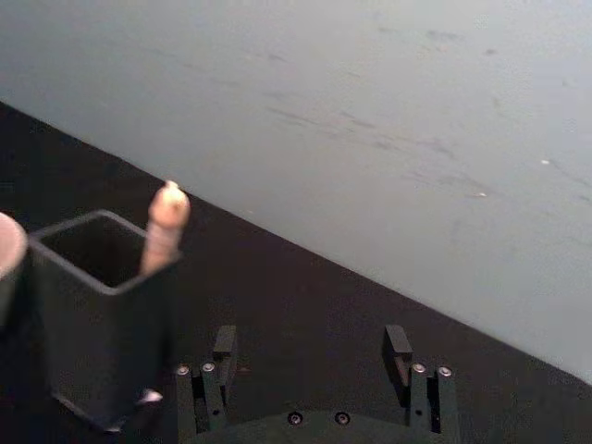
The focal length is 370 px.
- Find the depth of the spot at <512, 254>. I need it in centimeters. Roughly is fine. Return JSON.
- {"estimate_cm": 40}
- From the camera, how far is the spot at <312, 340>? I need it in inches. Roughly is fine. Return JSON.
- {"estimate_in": 14}
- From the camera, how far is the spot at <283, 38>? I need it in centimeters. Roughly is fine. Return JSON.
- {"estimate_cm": 42}
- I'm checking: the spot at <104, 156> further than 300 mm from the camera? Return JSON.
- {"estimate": true}
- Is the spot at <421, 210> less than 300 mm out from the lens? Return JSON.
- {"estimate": false}
